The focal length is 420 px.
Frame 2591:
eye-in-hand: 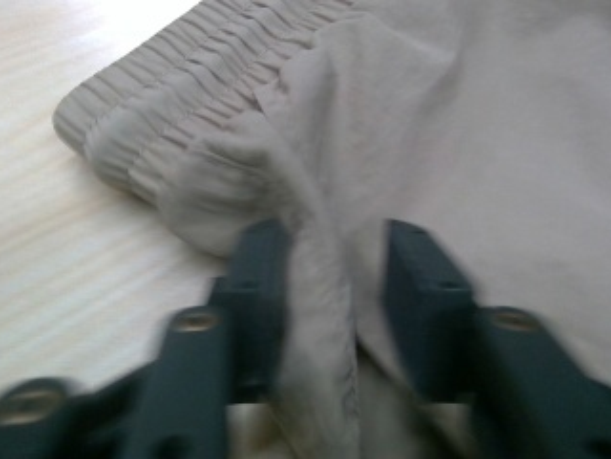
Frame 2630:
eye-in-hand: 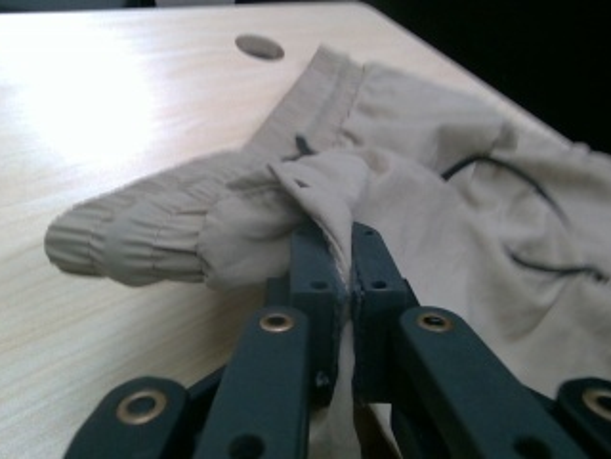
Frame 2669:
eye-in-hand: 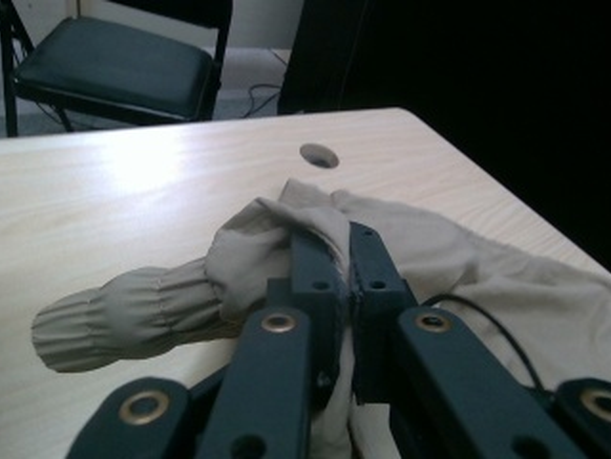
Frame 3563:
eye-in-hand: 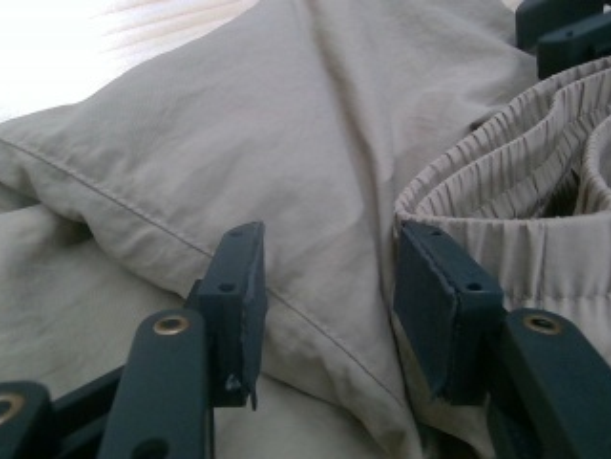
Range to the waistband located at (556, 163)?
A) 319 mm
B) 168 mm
B)
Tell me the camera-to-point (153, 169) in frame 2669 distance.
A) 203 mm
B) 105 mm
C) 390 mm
C)
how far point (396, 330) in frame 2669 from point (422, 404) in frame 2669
14 mm
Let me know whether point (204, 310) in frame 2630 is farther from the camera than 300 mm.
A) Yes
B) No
B)
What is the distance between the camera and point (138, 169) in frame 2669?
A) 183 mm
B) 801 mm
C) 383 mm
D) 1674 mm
C)
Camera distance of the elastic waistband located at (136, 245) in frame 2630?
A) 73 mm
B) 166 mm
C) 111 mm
C)
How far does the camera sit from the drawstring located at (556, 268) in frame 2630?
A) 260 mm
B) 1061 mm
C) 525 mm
A)
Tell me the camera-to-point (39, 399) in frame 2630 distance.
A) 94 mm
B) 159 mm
B)
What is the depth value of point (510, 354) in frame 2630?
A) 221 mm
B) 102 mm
A)
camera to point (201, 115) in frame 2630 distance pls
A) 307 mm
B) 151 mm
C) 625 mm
A)
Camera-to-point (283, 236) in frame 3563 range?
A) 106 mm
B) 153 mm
A)
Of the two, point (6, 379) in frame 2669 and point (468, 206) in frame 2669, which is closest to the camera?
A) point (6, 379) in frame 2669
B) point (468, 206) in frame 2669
A)
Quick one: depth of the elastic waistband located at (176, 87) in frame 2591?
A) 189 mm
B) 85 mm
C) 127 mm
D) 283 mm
C)
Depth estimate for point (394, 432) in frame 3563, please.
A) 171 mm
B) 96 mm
B)
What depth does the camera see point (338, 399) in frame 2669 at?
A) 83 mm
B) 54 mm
A)
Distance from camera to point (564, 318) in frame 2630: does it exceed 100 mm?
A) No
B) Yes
B)
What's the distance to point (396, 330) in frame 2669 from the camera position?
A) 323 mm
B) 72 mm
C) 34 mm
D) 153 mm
B)
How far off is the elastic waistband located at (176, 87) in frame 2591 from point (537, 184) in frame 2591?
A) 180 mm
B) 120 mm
B)
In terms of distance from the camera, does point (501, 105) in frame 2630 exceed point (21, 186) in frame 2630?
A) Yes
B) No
A)
